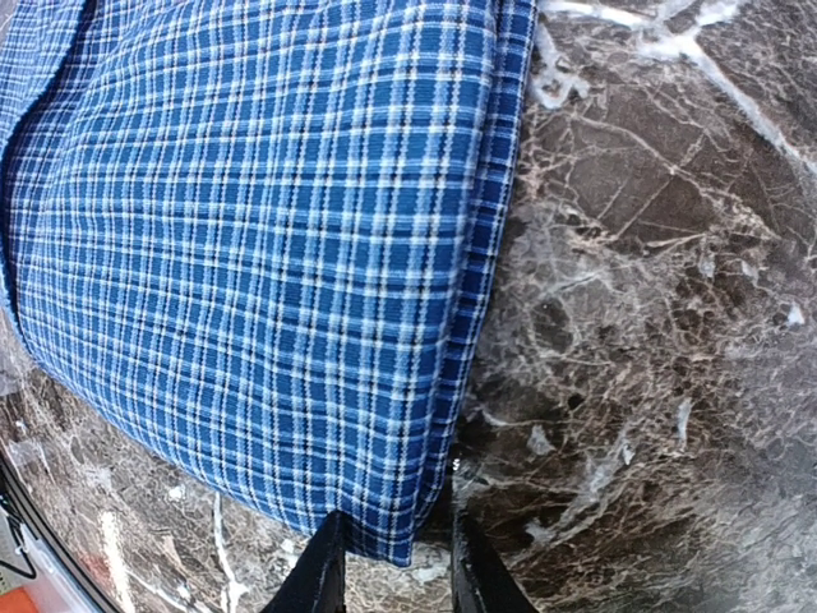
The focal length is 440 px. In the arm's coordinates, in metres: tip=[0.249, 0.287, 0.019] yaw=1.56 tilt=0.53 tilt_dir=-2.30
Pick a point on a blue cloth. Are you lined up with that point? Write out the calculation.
Blue cloth: at (253, 198)
Where the gripper would land: (398, 529)
Error right in the image ≈ -0.030 m
Error up in the image ≈ 0.076 m
Image right, in the arm's axes = (cos(yaw), sin(yaw)) = (cos(1.56), sin(1.56)) = (0.011, 1.000)
Image up, in the arm's axes = (-sin(yaw), cos(yaw)) = (-1.000, 0.011)
Move = error right × image right + error up × image up = -0.030 × (0.011, 1.000) + 0.076 × (-1.000, 0.011) = (-0.076, -0.029) m
New position = tip + move = (0.249, 0.287) + (-0.076, -0.029) = (0.173, 0.258) m
Length of the move = √((-0.076)² + (-0.029)²) = 0.081 m
Lined up (within 0.02 m)? 0.081 ≥ 0.02, so no
